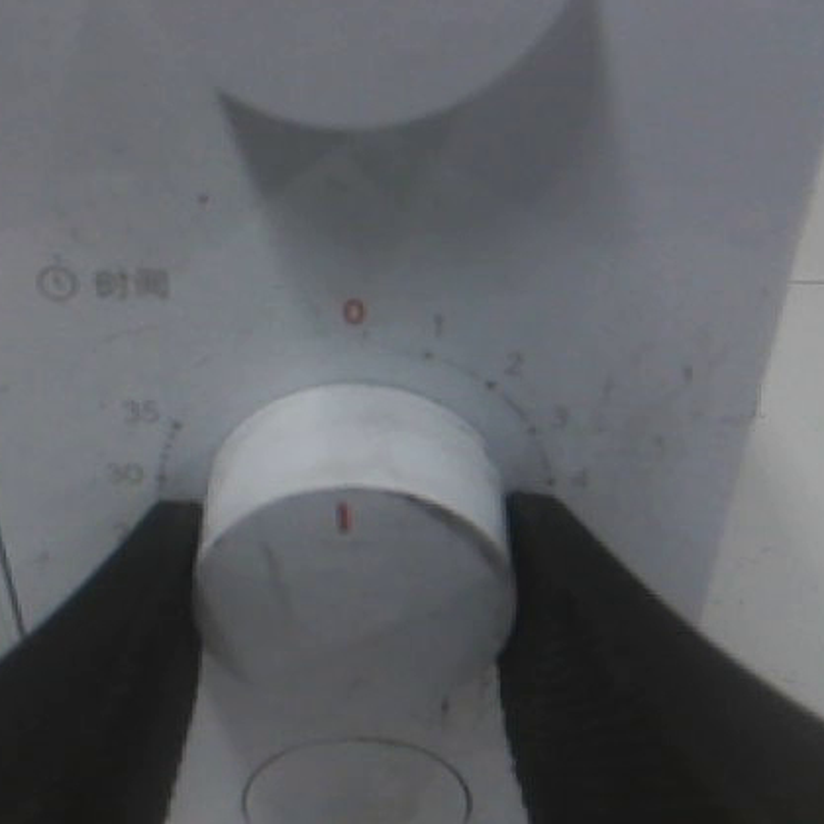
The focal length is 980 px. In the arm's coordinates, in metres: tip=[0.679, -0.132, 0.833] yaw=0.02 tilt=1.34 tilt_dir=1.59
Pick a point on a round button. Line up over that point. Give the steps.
Round button: at (358, 795)
Going straight down, the gripper lands at: (349, 573)
Gap right in the picture ≈ 0.003 m
Gap up in the picture ≈ 0.004 m
Picture right, in the arm's axes = (cos(yaw), sin(yaw)) = (cos(0.02), sin(0.02)) = (1.000, 0.020)
Picture up, in the arm's axes = (-sin(yaw), cos(yaw)) = (-0.020, 1.000)
Move = gap right × picture right + gap up × picture up = 0.003 × (1.000, 0.020) + 0.004 × (-0.020, 1.000) = (0.003, 0.004) m
Goal = tip + move = (0.679, -0.132) + (0.003, 0.004) = (0.682, -0.128) m
Distance to move = √(0.003² + 0.004²) = 0.005 m
Lined up before moving (within 0.02 m)? 0.005 < 0.02, so yes
